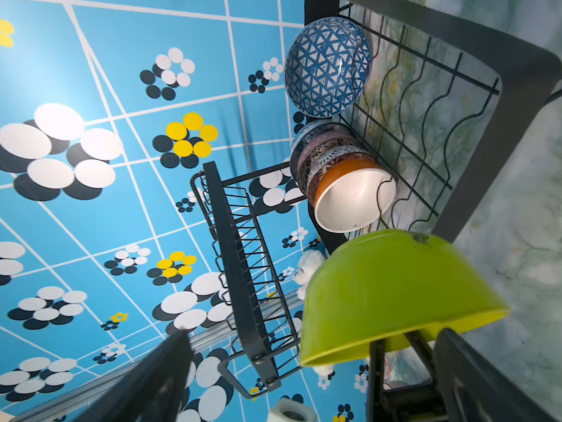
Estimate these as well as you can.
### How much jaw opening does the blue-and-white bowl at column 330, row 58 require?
It's about 11.2 cm across.

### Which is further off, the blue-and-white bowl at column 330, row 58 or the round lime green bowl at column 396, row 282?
The blue-and-white bowl is further away.

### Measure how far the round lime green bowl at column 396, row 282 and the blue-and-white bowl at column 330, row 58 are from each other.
Approximately 28.2 cm.

